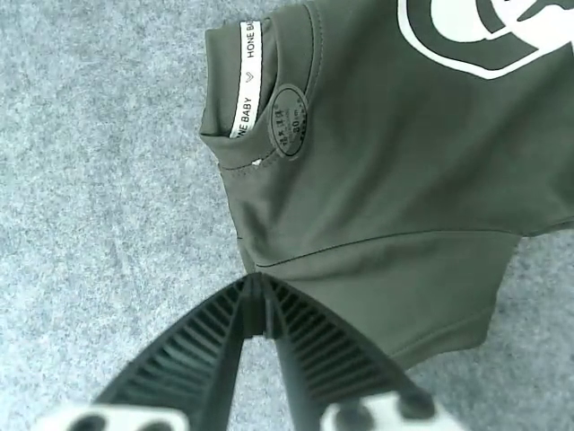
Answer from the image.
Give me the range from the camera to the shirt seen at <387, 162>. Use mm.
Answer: 225 mm
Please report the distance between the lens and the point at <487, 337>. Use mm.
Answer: 231 mm
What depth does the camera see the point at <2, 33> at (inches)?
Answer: 9.2 in
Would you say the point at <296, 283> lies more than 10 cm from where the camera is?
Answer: yes
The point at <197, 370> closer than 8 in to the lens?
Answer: yes
